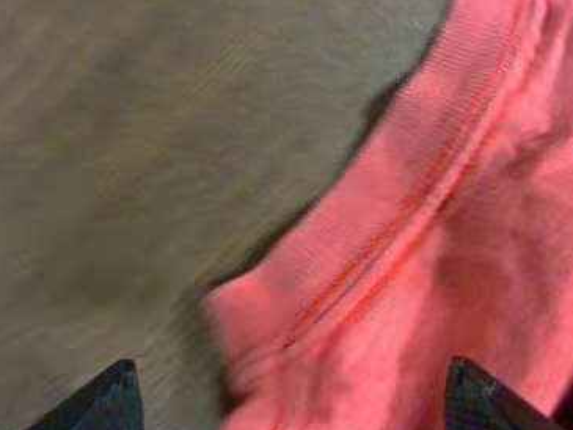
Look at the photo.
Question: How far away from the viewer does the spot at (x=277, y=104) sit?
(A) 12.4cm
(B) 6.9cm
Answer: A

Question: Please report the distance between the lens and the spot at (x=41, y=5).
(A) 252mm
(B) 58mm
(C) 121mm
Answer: C

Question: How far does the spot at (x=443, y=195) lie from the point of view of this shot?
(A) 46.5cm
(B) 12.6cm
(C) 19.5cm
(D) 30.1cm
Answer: B

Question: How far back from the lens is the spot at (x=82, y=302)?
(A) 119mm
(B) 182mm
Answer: A

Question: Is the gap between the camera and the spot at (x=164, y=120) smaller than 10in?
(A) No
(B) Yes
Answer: B

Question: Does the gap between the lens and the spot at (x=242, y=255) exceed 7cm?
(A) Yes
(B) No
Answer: A

